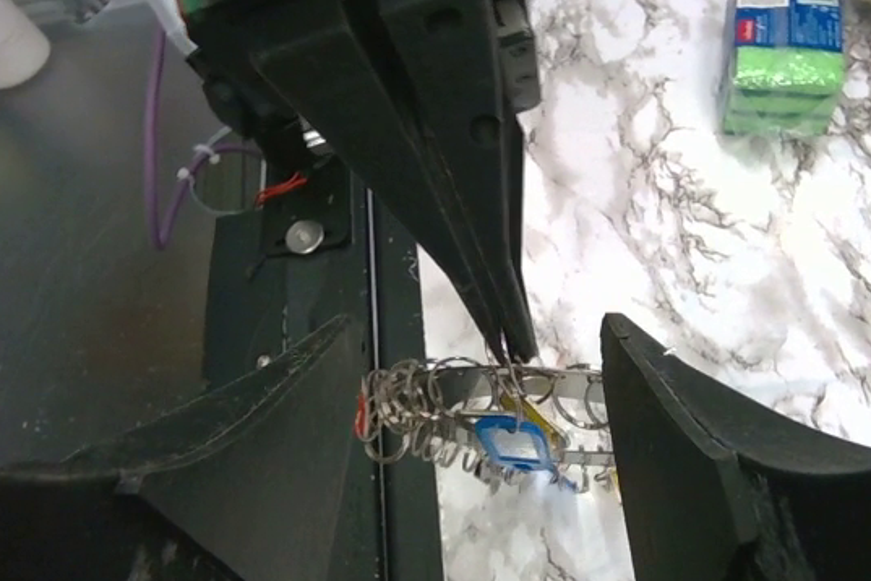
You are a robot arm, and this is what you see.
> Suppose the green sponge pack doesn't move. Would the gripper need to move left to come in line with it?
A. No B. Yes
A
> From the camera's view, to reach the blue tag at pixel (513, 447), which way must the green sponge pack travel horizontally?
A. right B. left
B
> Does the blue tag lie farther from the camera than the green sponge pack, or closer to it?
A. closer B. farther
A
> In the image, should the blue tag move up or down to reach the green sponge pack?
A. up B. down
A
